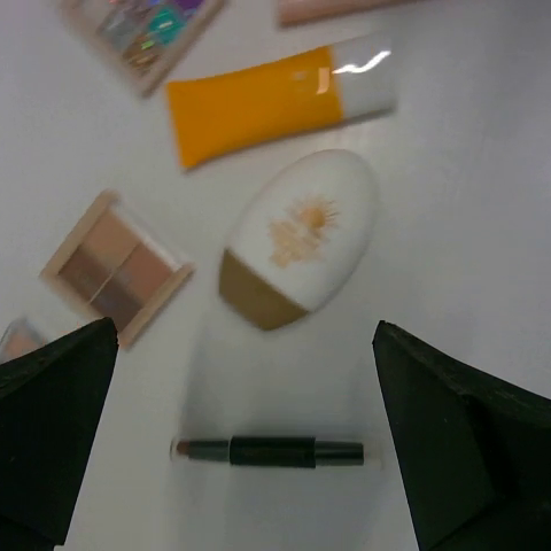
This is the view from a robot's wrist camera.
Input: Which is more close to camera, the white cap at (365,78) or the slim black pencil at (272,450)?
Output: the white cap
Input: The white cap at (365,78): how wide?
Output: 2.8cm
